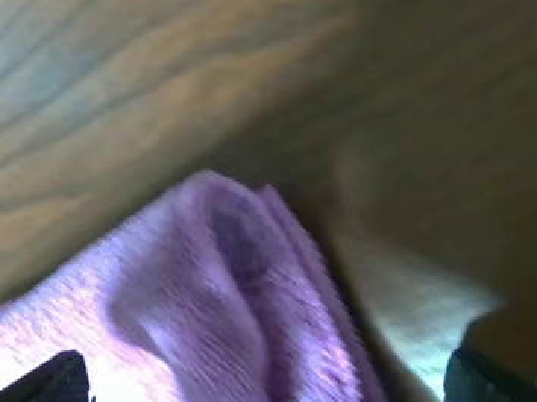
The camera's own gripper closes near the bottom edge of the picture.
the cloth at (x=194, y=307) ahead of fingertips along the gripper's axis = 2.9 centimetres
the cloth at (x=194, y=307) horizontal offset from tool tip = left by 1.7 centimetres
